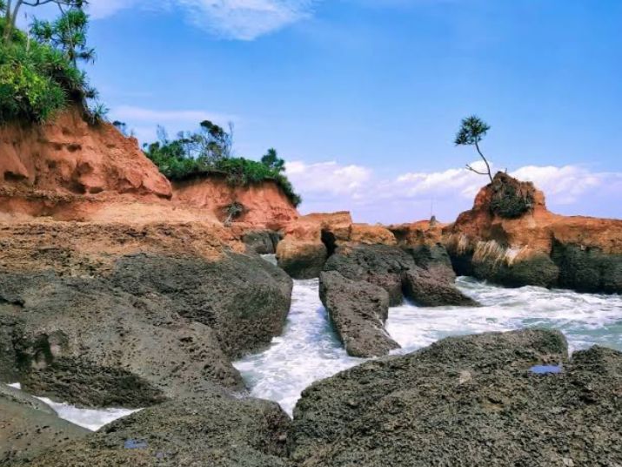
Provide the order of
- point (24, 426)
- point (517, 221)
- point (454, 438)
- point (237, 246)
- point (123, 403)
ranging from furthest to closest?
point (517, 221) → point (237, 246) → point (123, 403) → point (24, 426) → point (454, 438)

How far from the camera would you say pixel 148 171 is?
9.45 meters

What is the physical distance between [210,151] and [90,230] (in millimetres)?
32768

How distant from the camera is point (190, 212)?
848cm

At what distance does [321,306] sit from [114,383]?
6.09 metres

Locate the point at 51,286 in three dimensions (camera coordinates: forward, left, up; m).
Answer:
(5.52, 2.83, -0.57)

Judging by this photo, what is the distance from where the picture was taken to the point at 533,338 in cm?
408

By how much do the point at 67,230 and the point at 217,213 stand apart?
25694 millimetres

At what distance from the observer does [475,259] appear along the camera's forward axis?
17797 mm

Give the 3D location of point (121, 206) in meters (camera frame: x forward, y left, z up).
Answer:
(7.97, 2.98, 0.43)

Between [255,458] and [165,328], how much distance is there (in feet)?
10.5

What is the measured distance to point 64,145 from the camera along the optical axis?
850cm

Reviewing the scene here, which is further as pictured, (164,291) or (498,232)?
(498,232)

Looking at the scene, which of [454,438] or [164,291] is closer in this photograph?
[454,438]

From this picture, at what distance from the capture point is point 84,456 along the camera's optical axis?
8.09 feet

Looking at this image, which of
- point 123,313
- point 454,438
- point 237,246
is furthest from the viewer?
point 237,246

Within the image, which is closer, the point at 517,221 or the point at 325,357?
the point at 325,357

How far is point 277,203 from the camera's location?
34.7m

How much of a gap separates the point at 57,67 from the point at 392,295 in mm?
8242

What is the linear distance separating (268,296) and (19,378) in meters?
3.44

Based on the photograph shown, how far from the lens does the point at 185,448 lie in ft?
8.47

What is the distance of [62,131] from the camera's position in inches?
339

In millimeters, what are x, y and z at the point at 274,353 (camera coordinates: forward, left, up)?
(6855, 494, -1619)
